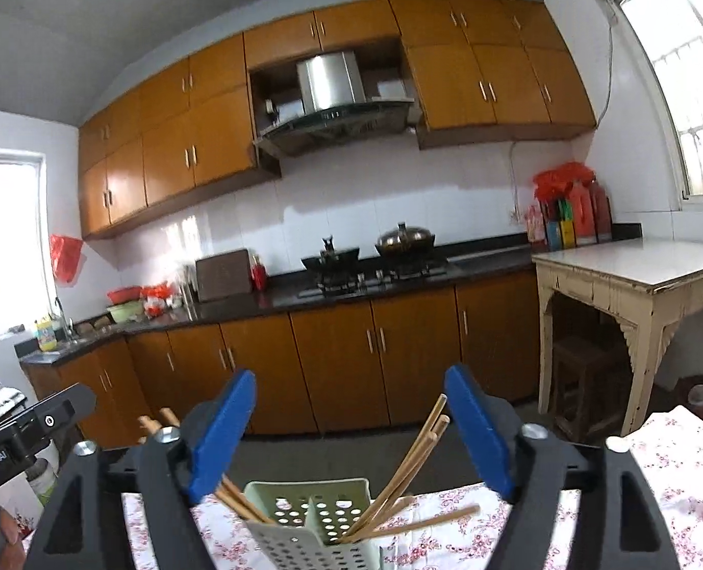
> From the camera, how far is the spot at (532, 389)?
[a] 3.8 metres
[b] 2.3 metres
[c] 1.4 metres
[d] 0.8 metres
[c]
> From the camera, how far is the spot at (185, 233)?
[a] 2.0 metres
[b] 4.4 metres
[a]
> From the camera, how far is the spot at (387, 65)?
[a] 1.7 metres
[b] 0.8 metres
[a]
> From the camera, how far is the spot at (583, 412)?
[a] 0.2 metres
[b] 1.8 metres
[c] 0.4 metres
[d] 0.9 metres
[d]
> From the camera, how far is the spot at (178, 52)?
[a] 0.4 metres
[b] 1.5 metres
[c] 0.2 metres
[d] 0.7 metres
[b]
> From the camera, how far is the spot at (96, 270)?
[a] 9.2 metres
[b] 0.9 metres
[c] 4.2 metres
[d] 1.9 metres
[d]
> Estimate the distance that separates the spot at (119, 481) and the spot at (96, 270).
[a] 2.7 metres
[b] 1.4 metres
[a]
